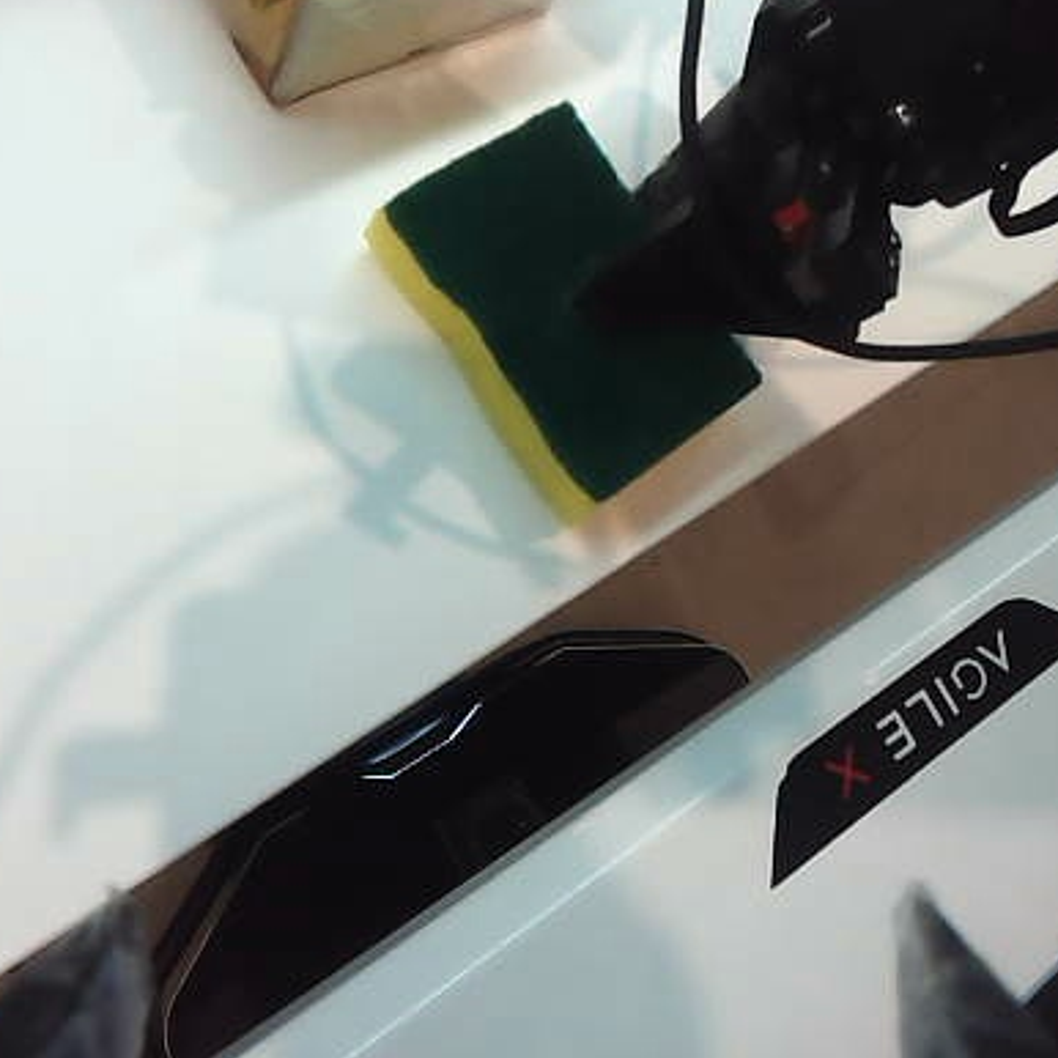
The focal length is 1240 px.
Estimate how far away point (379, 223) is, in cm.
34.8
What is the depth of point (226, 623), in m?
0.33
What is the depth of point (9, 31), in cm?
33.7
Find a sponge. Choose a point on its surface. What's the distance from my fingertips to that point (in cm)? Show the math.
Where the fingertips would meet: at (518, 948), depth ~ 9.5 cm
Sponge: at (497, 242), depth ~ 34.9 cm
Ahead = object depth - fingertip depth = 34.9 - 9.5 = 25.4 cm
Right of the fingertips ~ -3.1 cm
Down from the fingertips ~ -9.6 cm
Straight-line distance = sqrt(ahead**2 + right**2 + down**2) = sqrt(25.4**2 + (-3.1)**2 + (-9.6)**2) = 27.3 cm
